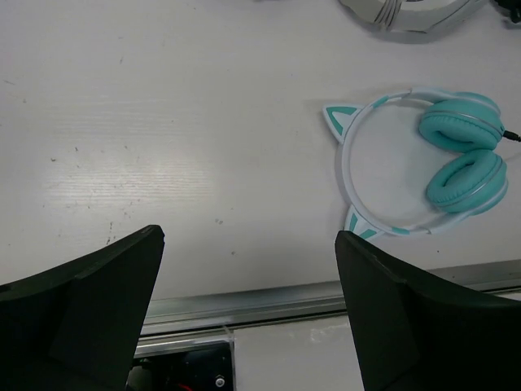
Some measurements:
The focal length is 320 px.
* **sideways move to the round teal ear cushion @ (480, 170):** Right: 25.1 cm
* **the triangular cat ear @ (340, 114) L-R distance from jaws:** Right: 9.8 cm
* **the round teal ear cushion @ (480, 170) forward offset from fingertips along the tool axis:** 17.0 cm
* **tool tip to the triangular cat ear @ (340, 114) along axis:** 23.2 cm
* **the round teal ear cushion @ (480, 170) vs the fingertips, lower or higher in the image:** Higher
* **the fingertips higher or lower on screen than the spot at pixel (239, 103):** Lower
